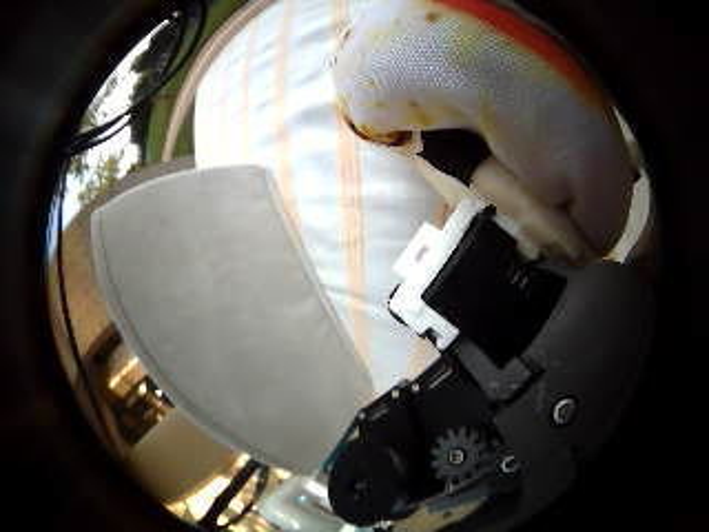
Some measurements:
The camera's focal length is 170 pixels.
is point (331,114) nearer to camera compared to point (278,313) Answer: Yes.
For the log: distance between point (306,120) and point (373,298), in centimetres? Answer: 15.3 centimetres.
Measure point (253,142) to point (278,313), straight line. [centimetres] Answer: 17.2 centimetres.
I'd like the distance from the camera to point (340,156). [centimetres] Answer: 10.3 centimetres.
